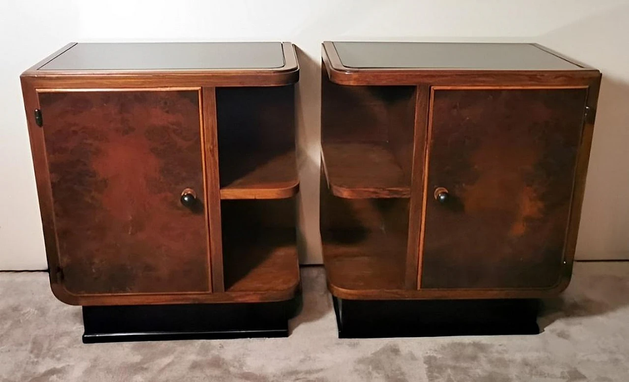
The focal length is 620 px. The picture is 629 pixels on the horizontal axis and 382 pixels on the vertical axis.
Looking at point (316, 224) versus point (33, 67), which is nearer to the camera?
point (33, 67)

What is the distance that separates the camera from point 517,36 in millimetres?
1696

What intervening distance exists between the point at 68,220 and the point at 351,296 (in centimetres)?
67

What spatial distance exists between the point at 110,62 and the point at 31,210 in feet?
2.14

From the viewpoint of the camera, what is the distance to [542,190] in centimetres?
141

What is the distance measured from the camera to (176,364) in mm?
1411

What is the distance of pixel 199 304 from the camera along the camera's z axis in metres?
1.50

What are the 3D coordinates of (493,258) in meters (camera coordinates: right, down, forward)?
(0.42, 0.16, 1.46)

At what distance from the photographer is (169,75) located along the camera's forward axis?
4.18ft

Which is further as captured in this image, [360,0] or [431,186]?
[360,0]

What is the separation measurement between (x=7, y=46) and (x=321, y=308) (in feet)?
3.52

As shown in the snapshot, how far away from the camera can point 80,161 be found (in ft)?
4.35

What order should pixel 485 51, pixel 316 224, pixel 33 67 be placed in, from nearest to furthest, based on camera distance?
pixel 33 67, pixel 485 51, pixel 316 224

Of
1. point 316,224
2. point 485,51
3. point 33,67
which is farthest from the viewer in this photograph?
point 316,224

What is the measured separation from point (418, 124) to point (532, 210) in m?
0.34

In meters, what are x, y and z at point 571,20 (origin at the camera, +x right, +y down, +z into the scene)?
(0.70, -0.47, 1.69)

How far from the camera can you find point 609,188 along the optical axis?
1868 millimetres

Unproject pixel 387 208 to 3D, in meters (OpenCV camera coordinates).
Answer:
(0.20, 0.05, 1.71)

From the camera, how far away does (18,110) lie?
5.52ft

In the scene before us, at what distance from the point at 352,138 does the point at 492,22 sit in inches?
19.3

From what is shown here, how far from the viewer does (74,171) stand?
4.37 feet

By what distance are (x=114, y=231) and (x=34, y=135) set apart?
0.27 m

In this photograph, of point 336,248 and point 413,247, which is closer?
point 413,247
